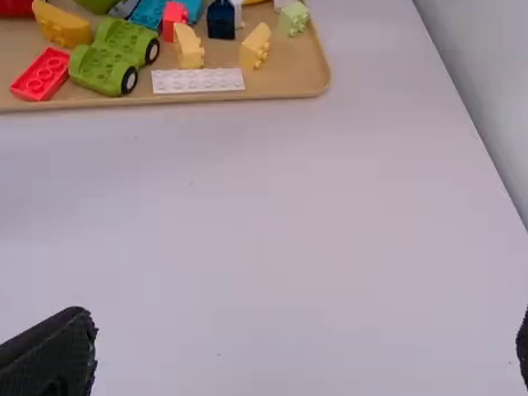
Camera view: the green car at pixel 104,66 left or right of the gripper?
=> It's left for the green car at pixel 104,66.
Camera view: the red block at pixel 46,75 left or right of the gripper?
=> It's left for the red block at pixel 46,75.
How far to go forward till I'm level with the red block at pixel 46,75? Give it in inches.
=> Roughly 14.1 in.
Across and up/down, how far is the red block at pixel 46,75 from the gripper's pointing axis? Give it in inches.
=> The gripper should go 10.1 in left and 1.5 in down.
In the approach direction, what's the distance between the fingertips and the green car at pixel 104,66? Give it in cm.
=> About 36.9 cm, forward only.
